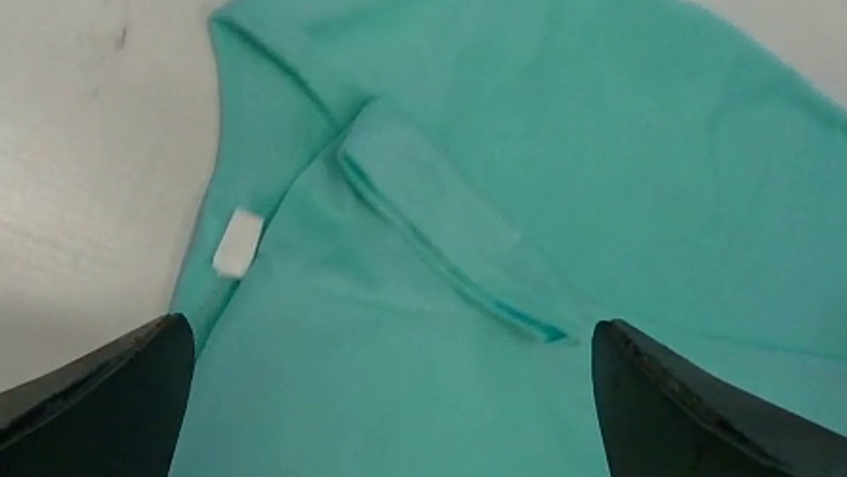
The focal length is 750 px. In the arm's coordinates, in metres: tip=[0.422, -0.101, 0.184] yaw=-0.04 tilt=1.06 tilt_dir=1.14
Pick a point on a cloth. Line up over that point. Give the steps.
Cloth: at (496, 145)
Going straight down, the gripper lands at: (165, 304)
Gap right in the image ≈ 0.164 m
Gap up in the image ≈ 0.080 m
Image right, in the arm's axes = (cos(yaw), sin(yaw)) = (cos(-0.04), sin(-0.04)) = (0.999, -0.040)
Image up, in the arm's axes = (-sin(yaw), cos(yaw)) = (0.040, 0.999)
Move = gap right × image right + gap up × image up = 0.164 × (0.999, -0.040) + 0.080 × (0.040, 0.999) = (0.167, 0.073) m
Target = tip + move = (0.422, -0.101) + (0.167, 0.073) = (0.589, -0.028) m
Length of the move = √(0.167² + 0.073²) = 0.182 m
Lined up before moving (within 0.02 m)? 0.182 ≥ 0.02, so no
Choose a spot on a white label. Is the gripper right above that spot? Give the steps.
White label: at (239, 245)
Going straight down, the gripper lands at: (165, 304)
Gap right in the image ≈ 0.029 m
Gap up in the image ≈ 0.024 m
Image right, in the arm's axes = (cos(yaw), sin(yaw)) = (cos(-0.04), sin(-0.04)) = (0.999, -0.040)
Image up, in the arm's axes = (-sin(yaw), cos(yaw)) = (0.040, 0.999)
Move = gap right × image right + gap up × image up = 0.029 × (0.999, -0.040) + 0.024 × (0.040, 0.999) = (0.030, 0.023) m
Target = tip + move = (0.422, -0.101) + (0.030, 0.023) = (0.452, -0.078) m
Length of the move = √(0.030² + 0.023²) = 0.038 m
Lined up (within 0.02 m)? 0.038 ≥ 0.02, so no
